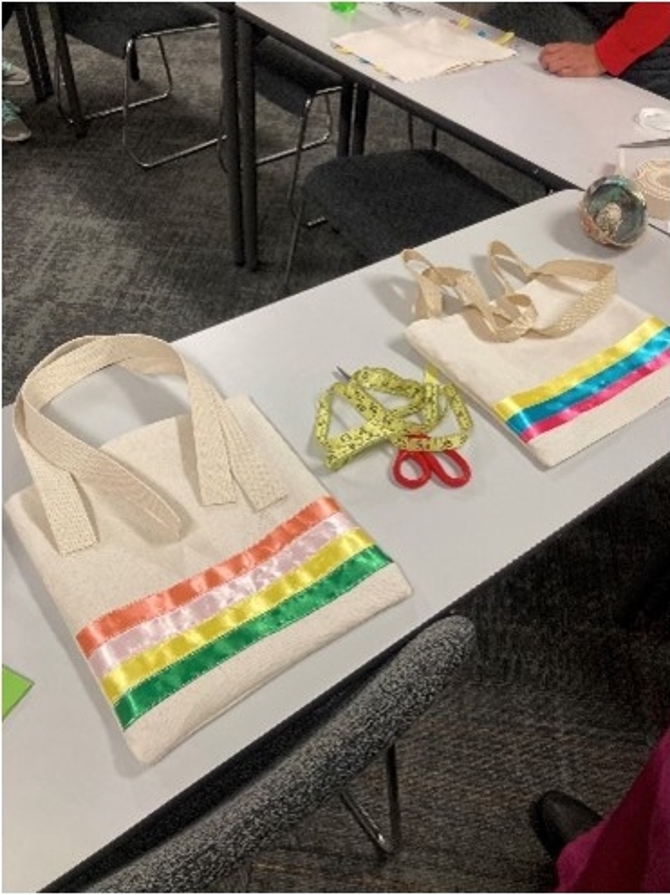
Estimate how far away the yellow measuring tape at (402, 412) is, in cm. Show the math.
Endpoints: (314, 437), (469, 411)
Actual size ≈ 19.3 cm
Apparent size = √((469 - 314)² + (437 - 411)²) = 157 px
Focal length ≈ 750 px
Distance from the camera = focal length × actual size / apparent size = 750 × 19.3 / 157 = 92.2 cm
